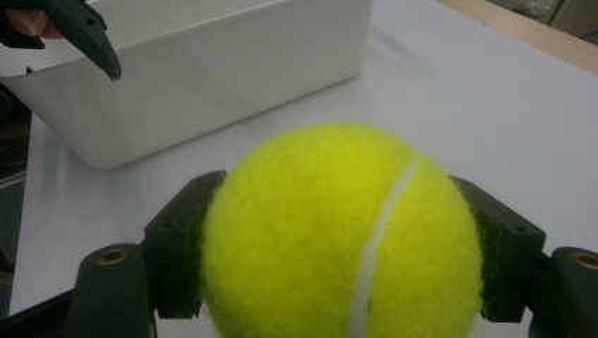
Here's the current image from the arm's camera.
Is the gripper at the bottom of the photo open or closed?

It is open, with its fingers held apart on either side of an object.

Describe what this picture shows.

A dark gripper has its fingers on either side of a yellow-green tennis ball above a white surface, with a white plastic bin behind it and part of a dark tool at the upper left.

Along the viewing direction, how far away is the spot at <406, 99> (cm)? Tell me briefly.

The scene depth at the spot at <406, 99> is 28.7 cm.

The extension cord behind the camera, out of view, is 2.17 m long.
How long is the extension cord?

2.17 m

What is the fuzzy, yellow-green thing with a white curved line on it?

A tennis ball

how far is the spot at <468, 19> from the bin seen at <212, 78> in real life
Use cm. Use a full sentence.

The straight-line distance between the bin seen at <212, 78> and the spot at <468, 19> is 34.0 cm.

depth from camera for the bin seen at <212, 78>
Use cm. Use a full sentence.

From the lens, the bin seen at <212, 78> is about 23.2 cm away.

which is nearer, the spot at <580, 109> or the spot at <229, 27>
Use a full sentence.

Measured from the camera, the closer of the spot at <580, 109> and the spot at <229, 27> is the spot at <229, 27>.

